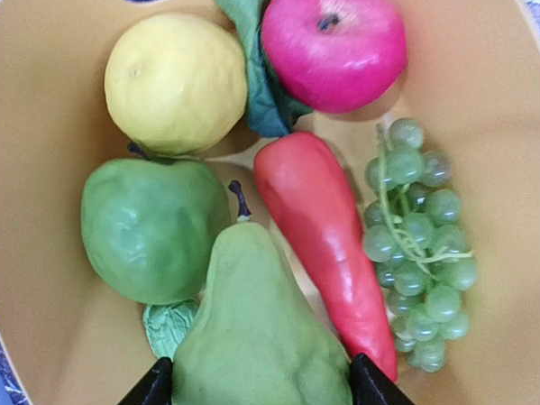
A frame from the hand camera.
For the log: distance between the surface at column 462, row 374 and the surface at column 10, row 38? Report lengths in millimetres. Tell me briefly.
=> It comes to 291 millimetres.
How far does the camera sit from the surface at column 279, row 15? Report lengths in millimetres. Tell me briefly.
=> Around 123 millimetres.
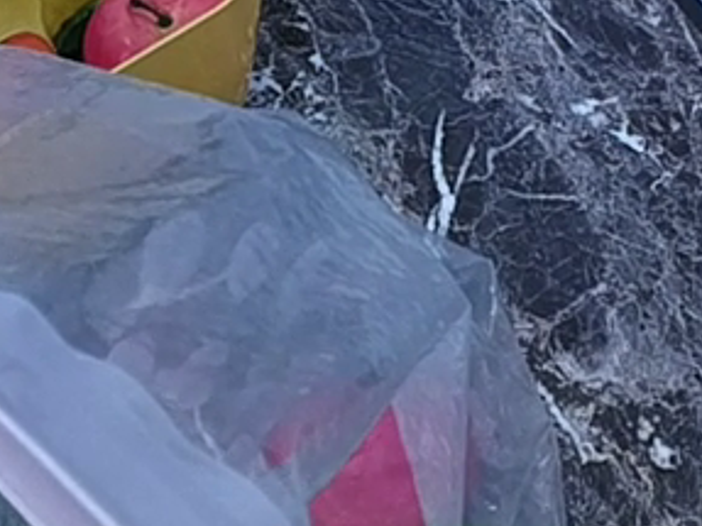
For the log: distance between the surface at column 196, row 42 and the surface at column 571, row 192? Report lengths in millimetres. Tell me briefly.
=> It comes to 199 millimetres.
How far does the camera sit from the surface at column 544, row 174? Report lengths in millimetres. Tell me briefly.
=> Around 400 millimetres.
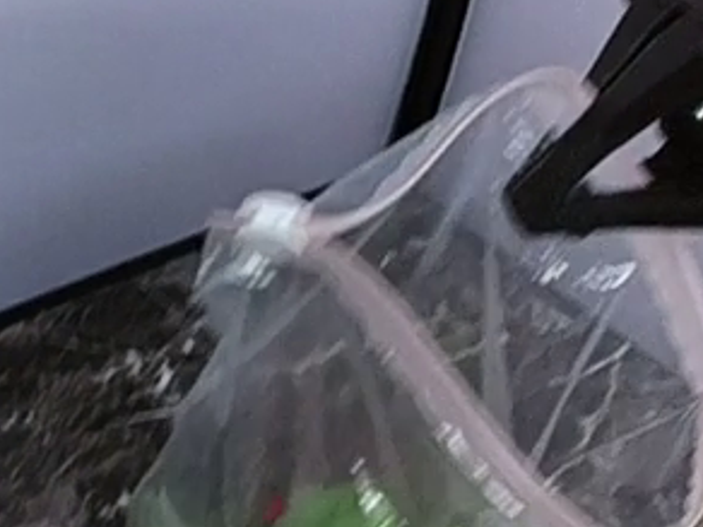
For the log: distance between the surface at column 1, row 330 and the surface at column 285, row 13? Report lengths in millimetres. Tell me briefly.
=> It comes to 335 millimetres.
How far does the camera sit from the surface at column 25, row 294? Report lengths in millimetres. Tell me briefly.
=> Around 589 millimetres.
